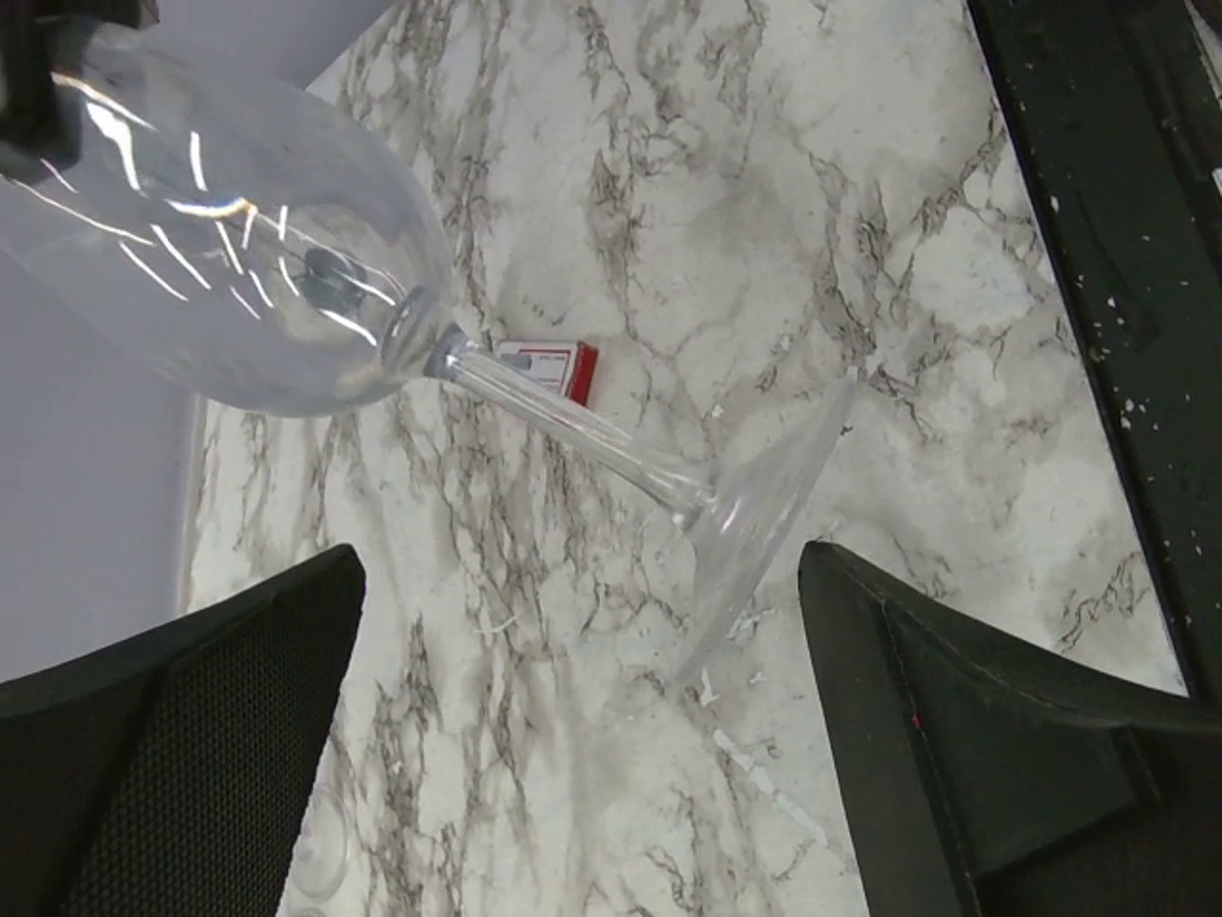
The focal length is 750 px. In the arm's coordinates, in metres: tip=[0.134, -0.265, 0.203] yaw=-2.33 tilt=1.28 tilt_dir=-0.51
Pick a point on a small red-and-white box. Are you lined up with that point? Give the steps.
Small red-and-white box: pixel (562, 367)
Where the gripper would land, going straight down: (902, 632)
Gap right in the picture ≈ -0.160 m
Gap up in the picture ≈ 0.153 m
Picture right, in the arm's axes = (cos(yaw), sin(yaw)) = (cos(-2.33), sin(-2.33)) = (-0.688, -0.725)
Picture up, in the arm's axes = (-sin(yaw), cos(yaw)) = (0.725, -0.688)
Move = gap right · picture right + gap up · picture up = -0.160 · (-0.688, -0.725) + 0.153 · (0.725, -0.688) = (0.221, 0.011) m
Goal = tip + move = (0.134, -0.265) + (0.221, 0.011) = (0.355, -0.254) m
Distance to move = √(0.221² + 0.011²) = 0.221 m
Lined up (within 0.02 m)? 0.221 ≥ 0.02, so no
